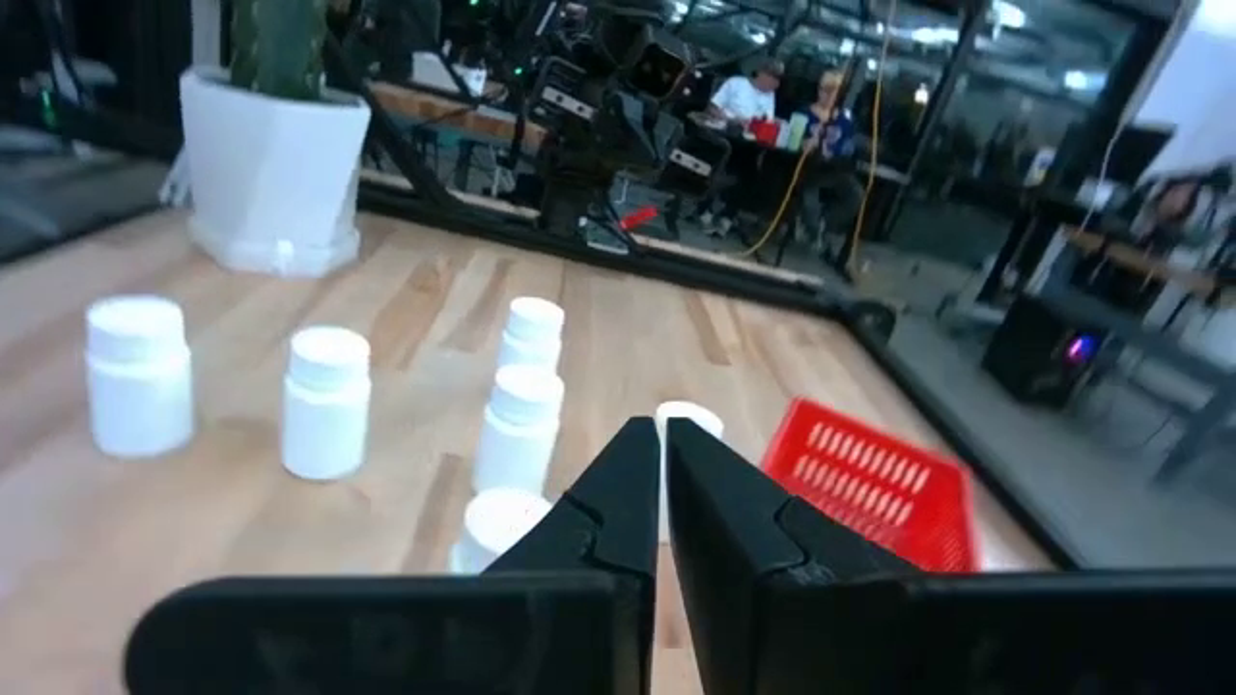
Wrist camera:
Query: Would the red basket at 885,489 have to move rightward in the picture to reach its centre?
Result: no
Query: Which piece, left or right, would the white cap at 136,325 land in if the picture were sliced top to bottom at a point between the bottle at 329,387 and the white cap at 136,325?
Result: left
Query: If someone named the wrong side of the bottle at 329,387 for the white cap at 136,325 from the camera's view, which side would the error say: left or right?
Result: right
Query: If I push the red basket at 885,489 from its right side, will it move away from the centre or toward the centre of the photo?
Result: toward the centre
